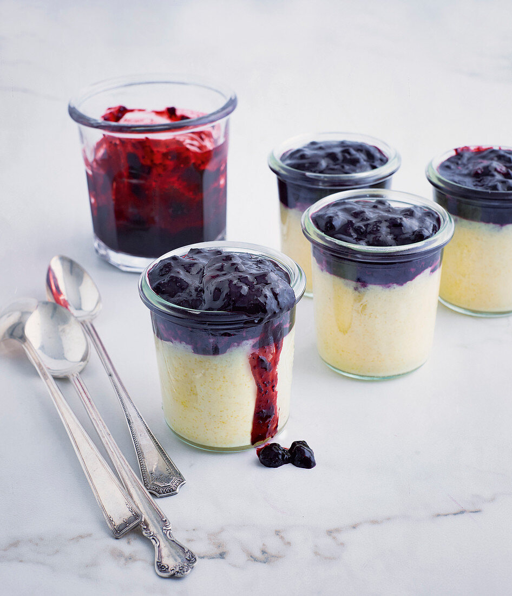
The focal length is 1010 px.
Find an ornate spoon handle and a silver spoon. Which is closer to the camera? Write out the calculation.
Ornate spoon handle: at (143, 499), depth ≈ 35.2 cm
Silver spoon: at (70, 362), depth ≈ 42.1 cm
Compare the depths: 35.2 < 42.1
Closer: ornate spoon handle
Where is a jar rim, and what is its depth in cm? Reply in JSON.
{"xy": [150, 81], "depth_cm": 52.6}
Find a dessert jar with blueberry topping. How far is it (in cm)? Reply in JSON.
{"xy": [223, 340], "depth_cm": 35.1}
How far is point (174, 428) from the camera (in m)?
0.386
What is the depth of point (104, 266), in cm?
51.7
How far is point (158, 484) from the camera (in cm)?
36.3
